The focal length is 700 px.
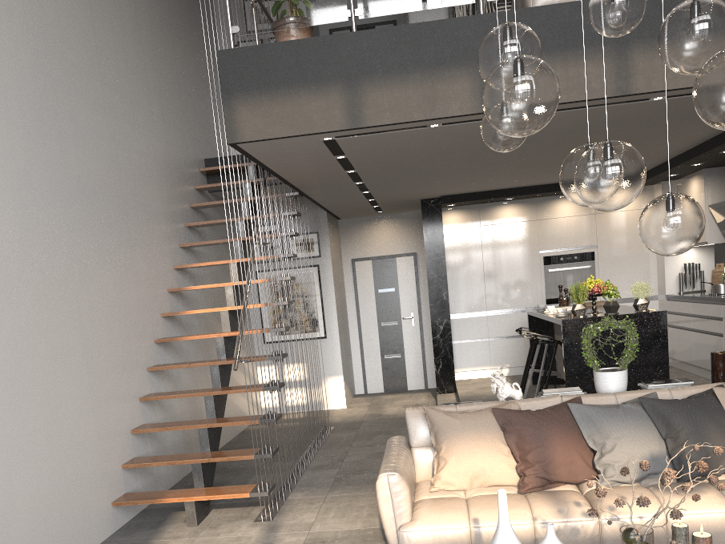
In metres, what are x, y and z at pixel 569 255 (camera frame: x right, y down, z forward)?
(2.70, -0.20, 9.32)

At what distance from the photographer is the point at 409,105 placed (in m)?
4.80

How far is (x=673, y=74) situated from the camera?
4.65 meters

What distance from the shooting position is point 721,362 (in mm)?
4490

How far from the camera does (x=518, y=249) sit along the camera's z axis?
30.8 ft

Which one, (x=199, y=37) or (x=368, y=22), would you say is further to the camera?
(x=368, y=22)

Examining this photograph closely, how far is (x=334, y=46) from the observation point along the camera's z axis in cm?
485

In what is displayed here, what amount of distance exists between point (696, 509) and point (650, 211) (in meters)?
1.64

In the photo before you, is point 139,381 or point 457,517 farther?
point 139,381

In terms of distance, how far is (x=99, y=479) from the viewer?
4846mm

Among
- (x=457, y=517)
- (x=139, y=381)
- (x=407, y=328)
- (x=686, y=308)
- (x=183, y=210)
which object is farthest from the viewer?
(x=407, y=328)

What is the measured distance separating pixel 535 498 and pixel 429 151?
3208 millimetres

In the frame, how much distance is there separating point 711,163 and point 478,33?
4207 mm

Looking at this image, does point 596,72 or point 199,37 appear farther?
point 199,37

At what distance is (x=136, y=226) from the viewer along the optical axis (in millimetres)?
6159

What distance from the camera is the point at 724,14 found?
7.90 feet

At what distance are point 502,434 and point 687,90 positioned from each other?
8.32 feet

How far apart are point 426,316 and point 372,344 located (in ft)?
3.03

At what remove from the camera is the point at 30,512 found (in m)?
3.98

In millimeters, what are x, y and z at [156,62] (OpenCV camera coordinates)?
(-2003, -2011, 7225)

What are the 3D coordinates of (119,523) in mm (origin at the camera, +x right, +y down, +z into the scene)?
(-1822, 1870, 5035)

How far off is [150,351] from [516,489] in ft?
11.6

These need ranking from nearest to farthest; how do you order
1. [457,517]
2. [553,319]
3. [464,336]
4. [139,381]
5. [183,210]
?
[457,517] → [139,381] → [553,319] → [183,210] → [464,336]
